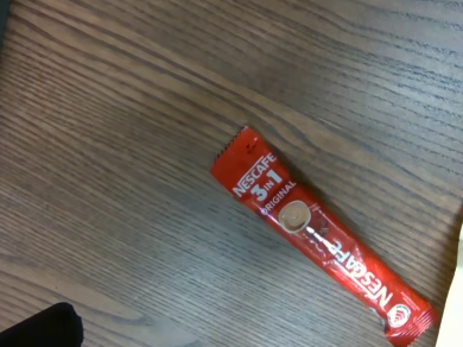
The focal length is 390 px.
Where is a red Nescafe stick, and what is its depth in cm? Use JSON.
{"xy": [249, 171], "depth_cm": 20.9}
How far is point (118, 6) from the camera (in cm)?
20.0
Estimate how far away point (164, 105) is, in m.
0.212
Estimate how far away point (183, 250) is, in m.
0.235
